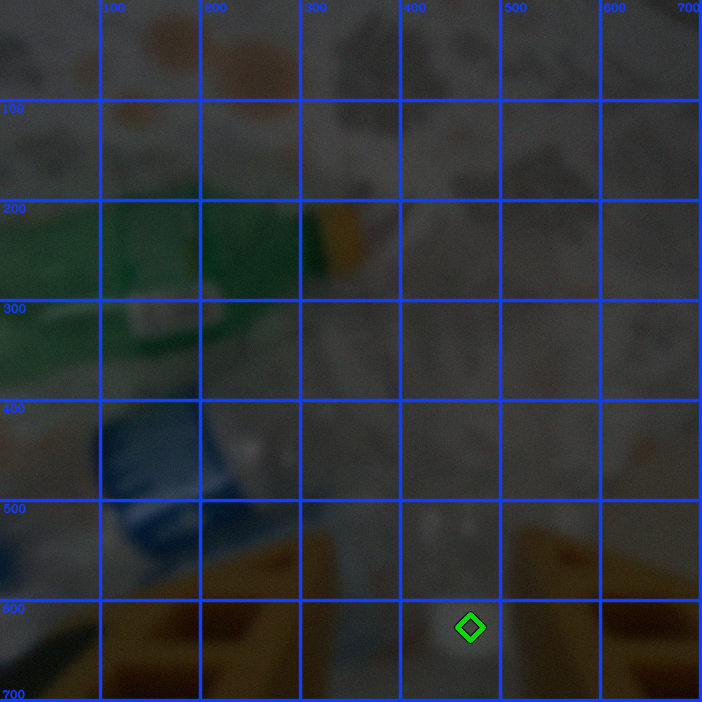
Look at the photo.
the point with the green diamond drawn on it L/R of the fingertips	Right
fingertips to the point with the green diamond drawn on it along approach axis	3.3in
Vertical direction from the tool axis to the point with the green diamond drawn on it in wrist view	Down
